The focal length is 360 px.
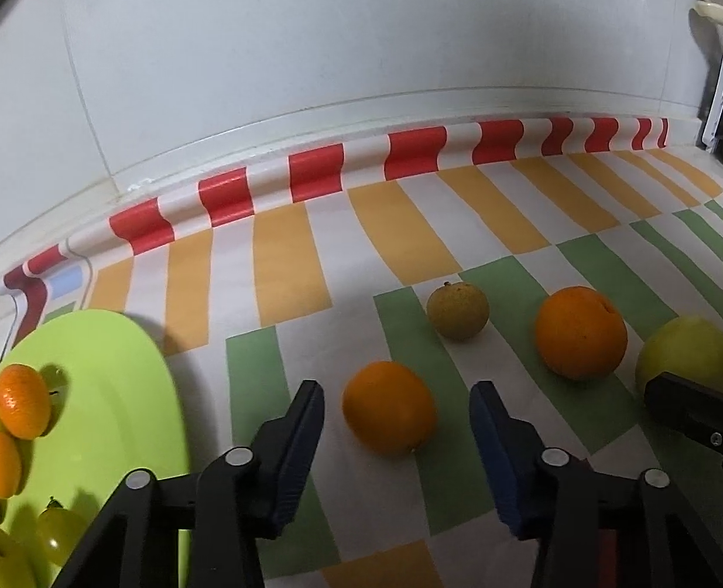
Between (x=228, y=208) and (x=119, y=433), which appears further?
(x=228, y=208)

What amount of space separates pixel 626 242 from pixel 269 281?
23.2cm

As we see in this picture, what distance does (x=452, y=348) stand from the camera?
6.18 inches

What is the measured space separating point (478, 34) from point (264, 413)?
0.961 ft

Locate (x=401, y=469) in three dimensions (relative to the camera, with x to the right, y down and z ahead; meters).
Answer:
(0.014, 0.065, 0.122)

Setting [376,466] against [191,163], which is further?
[191,163]

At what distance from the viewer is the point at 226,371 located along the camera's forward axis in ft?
0.527

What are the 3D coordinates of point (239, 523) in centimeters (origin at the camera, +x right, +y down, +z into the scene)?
(-2.5, 4.4, 5.7)

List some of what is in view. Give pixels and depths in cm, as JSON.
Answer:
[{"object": "small brown-green fruit", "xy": [457, 310], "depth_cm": 14.8}, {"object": "white wall", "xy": [342, 45], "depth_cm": 20.5}, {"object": "green plate", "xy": [108, 368], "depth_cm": 15.2}, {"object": "striped cloth", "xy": [283, 274], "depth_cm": 20.3}, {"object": "small orange", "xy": [390, 406], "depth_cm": 11.5}]

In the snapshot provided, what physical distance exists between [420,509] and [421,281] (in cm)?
11.4

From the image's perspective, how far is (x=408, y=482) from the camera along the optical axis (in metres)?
0.118

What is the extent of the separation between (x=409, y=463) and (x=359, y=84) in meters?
0.240

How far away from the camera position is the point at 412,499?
0.371 ft

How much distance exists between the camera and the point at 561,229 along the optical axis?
20.8 centimetres

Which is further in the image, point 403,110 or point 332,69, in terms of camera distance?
point 403,110

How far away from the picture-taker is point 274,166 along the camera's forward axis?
0.227m

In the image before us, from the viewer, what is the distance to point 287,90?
0.719ft

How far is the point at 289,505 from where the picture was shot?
0.073 meters
